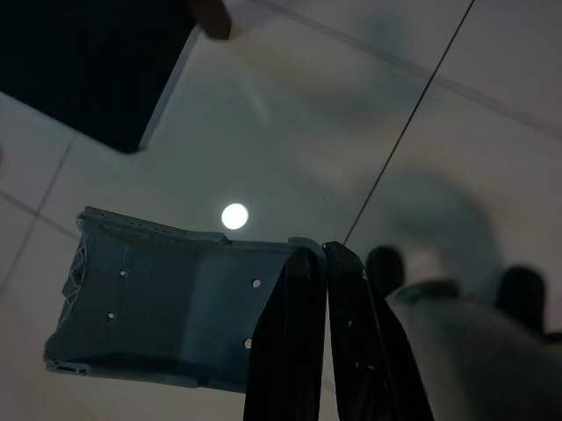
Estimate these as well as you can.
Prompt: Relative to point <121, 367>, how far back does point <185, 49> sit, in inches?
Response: 23.3 inches.

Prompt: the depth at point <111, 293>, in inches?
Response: 4.9 inches.

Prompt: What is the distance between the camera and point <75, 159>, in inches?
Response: 28.9 inches.

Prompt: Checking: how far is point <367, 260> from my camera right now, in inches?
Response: 25.6 inches.

